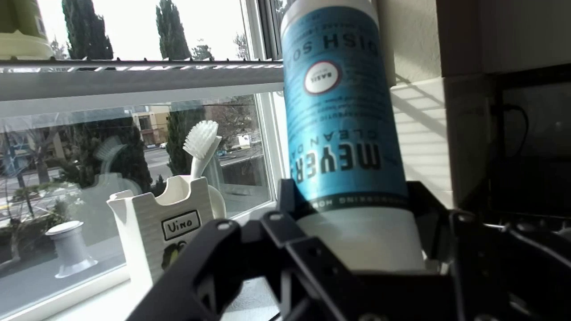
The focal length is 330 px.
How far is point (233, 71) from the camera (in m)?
0.438
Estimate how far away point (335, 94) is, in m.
0.150
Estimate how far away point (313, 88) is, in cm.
15.5
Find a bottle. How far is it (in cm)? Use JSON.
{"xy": [345, 162], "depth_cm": 13.9}
